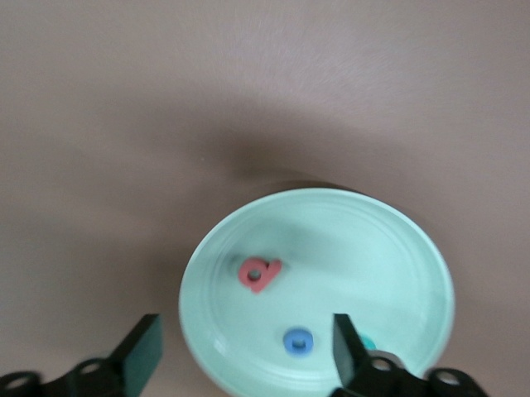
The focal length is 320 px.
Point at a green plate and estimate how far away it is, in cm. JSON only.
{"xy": [356, 258], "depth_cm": 23.8}
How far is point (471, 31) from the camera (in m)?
0.193
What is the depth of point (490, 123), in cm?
20.8
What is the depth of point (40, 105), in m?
0.221
